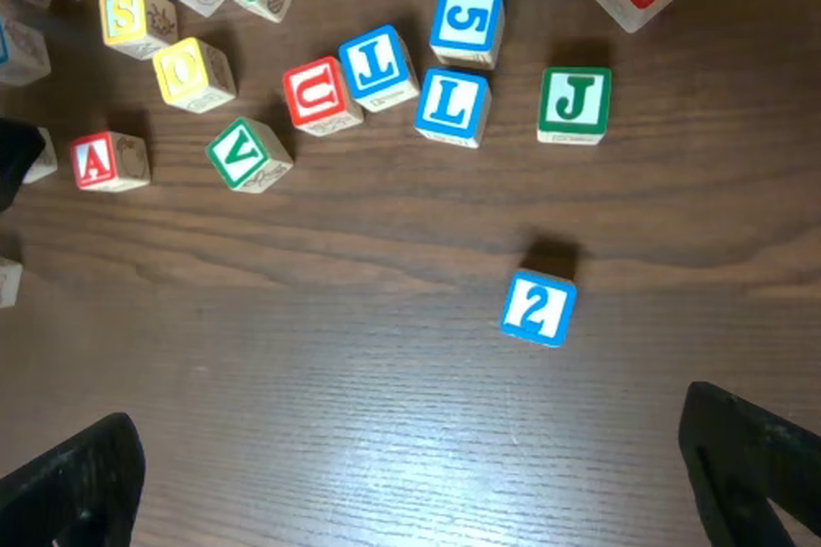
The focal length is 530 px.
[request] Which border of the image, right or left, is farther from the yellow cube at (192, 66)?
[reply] right
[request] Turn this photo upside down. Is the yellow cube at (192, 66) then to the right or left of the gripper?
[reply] right
